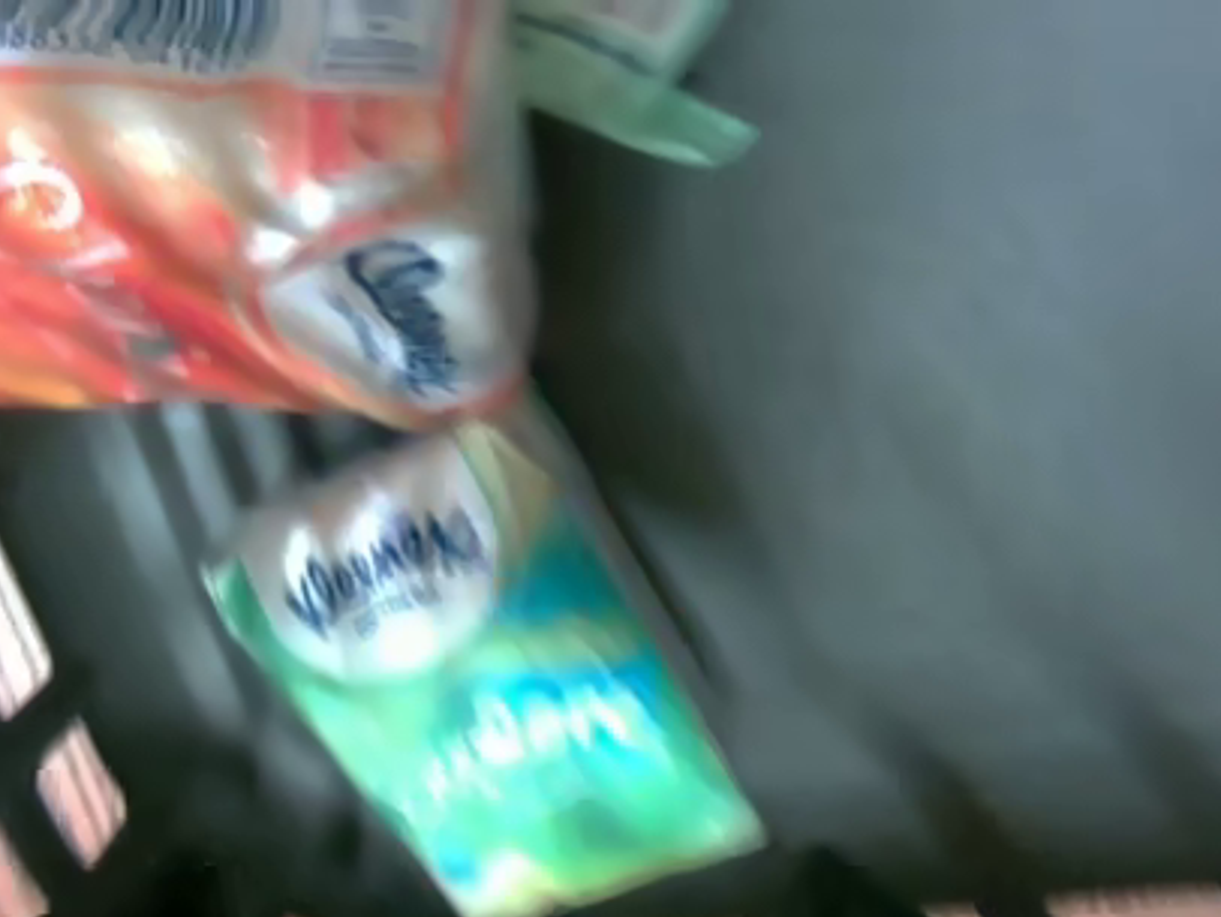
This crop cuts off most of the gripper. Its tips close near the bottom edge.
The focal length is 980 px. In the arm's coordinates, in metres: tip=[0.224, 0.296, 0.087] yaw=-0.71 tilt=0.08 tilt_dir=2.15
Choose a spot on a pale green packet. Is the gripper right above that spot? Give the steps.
Pale green packet: at (428, 590)
Where the gripper would land: (515, 672)
Gap right in the image ≈ -0.012 m
Gap up in the image ≈ 0.011 m
Image right, in the arm's axes = (cos(yaw), sin(yaw)) = (cos(-0.71), sin(-0.71)) = (0.758, -0.652)
Image up, in the arm's axes = (-sin(yaw), cos(yaw)) = (0.652, 0.758)
Move = gap right * image right + gap up * image up = -0.012 * (0.758, -0.652) + 0.011 * (0.652, 0.758) = (-0.002, 0.016) m
Target = tip + move = (0.224, 0.296) + (-0.002, 0.016) = (0.222, 0.312) m
Length of the move = sqrt((-0.002)^2 + 0.016^2) = 0.016 m
Lined up (within 0.02 m)? 0.016 < 0.02, so yes
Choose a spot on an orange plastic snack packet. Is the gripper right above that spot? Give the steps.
Orange plastic snack packet: at (169, 196)
Where the gripper would land: (515, 672)
Gap right in the image ≈ -0.032 m
Gap up in the image ≈ 0.061 m
Image right, in the arm's axes = (cos(yaw), sin(yaw)) = (cos(-0.71), sin(-0.71)) = (0.758, -0.652)
Image up, in the arm's axes = (-sin(yaw), cos(yaw)) = (0.652, 0.758)
Move = gap right * image right + gap up * image up = -0.032 * (0.758, -0.652) + 0.061 * (0.652, 0.758) = (0.016, 0.067) m
Target = tip + move = (0.224, 0.296) + (0.016, 0.067) = (0.240, 0.363) m
Length of the move = sqrt(0.016^2 + 0.067^2) = 0.069 m
Lined up (within 0.02 m)? 0.069 >= 0.02, so no
